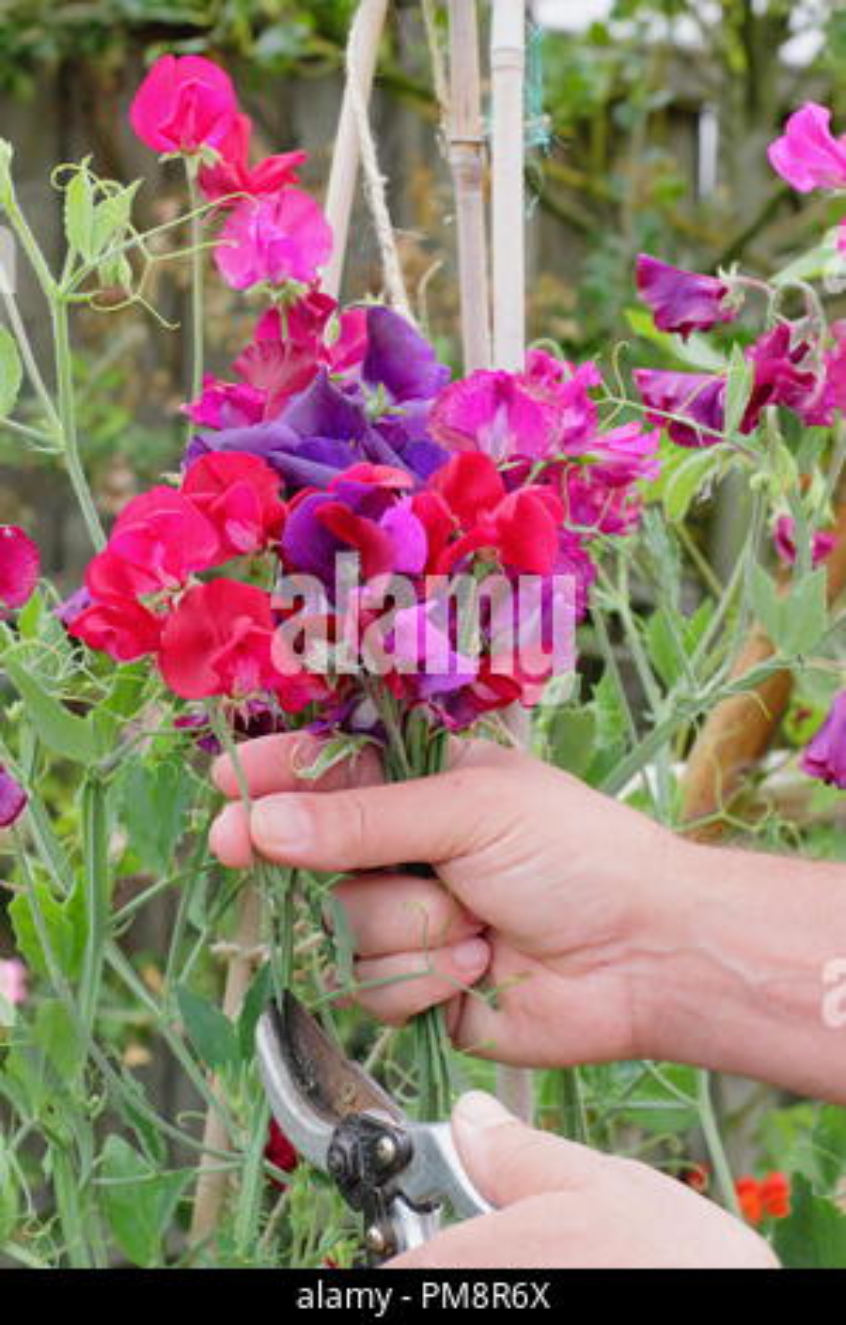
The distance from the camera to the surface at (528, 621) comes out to 779 mm.
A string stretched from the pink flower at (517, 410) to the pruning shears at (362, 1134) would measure 199 mm.
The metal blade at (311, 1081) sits 807 mm from the camera.
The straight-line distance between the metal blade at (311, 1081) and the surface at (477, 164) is 284 mm.
